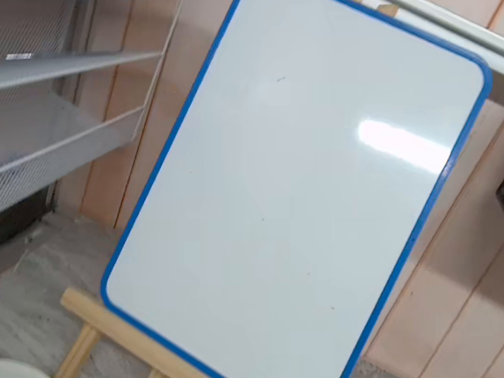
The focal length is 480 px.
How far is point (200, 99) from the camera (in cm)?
38.1
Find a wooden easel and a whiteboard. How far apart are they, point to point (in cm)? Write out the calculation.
Wooden easel: at (171, 371), depth ≈ 35.6 cm
Whiteboard: at (331, 109), depth ≈ 36.0 cm
Difference across the image ≈ 22.0 cm
Depth difference = 36.0 - 35.6 = 0.4 cm
Distance = √(difference across the image² + depth difference²) = √(22.0² + 0.4²) = 22.0 cm
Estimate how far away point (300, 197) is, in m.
0.366
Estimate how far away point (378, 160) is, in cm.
35.8
